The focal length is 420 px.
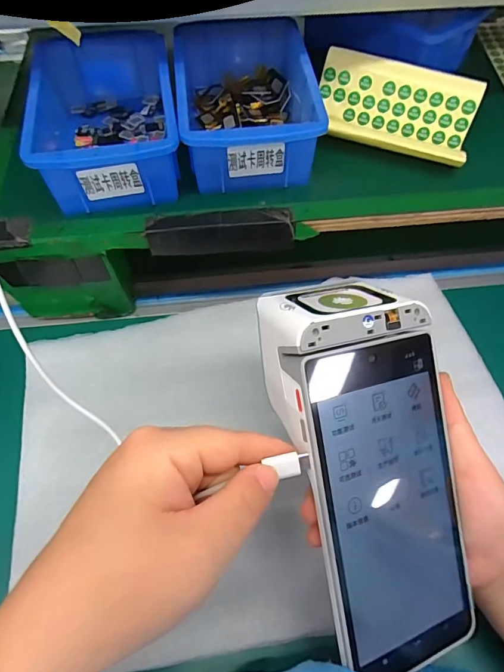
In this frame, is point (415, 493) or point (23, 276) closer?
point (415, 493)

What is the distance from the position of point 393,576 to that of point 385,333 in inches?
5.38

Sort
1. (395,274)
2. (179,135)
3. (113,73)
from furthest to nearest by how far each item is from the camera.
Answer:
(395,274) > (113,73) > (179,135)

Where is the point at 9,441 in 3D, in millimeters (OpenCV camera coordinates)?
(-185, 81, 322)

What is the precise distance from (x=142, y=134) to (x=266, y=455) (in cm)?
27.6

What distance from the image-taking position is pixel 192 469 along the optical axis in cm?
17.1

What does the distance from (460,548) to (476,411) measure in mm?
146

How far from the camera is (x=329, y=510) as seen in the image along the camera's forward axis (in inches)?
7.78

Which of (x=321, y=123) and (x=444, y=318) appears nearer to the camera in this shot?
(x=321, y=123)

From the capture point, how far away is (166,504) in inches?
6.15

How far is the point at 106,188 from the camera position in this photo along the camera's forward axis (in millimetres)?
289

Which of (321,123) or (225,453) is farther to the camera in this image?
(321,123)

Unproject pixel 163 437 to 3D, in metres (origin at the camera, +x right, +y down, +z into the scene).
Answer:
(-0.036, 0.041, 0.170)

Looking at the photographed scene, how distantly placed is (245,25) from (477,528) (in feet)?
1.282

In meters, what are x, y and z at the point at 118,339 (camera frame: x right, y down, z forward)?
(-0.117, 0.003, 0.366)

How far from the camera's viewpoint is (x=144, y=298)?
1.310ft

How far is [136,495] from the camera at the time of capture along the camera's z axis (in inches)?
6.01

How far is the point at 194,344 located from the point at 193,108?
0.197 metres

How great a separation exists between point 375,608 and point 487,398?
0.641 feet

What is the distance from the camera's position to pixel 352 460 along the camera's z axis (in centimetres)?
20.3

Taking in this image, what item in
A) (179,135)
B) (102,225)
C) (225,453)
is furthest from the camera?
(102,225)

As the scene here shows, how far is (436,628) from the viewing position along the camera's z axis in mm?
222

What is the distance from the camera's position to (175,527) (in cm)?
15.2
